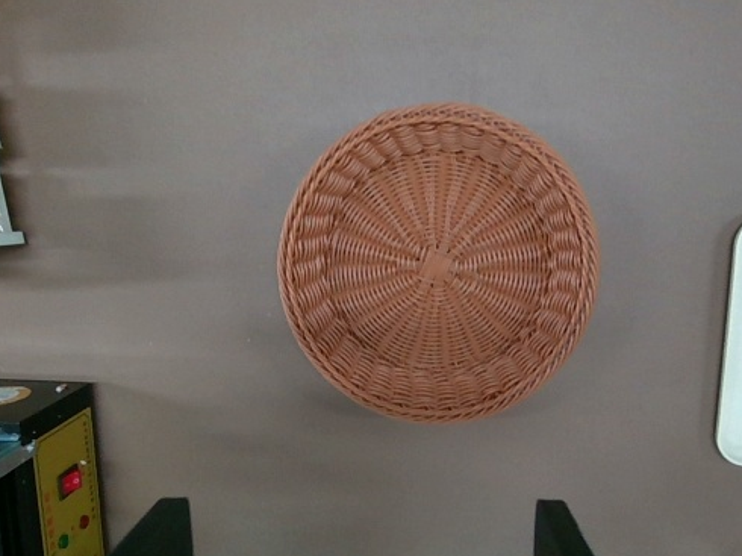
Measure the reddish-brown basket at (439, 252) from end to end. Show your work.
Actual size: about 28.9 cm
Endpoints: (279, 263), (597, 263)
Apparent size = 597 - 279 = 318 px
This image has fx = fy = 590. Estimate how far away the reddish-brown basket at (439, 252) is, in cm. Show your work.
Distance from the camera = focal length * actual size / apparent size = 590 * 28.9 / 318 = 53.6 cm
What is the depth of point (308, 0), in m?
0.545
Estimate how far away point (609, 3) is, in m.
0.538
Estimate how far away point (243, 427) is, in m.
0.633
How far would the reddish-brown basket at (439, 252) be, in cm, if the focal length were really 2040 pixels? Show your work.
Distance from the camera = focal length * actual size / apparent size = 2040 * 28.9 / 318 = 185.4 cm
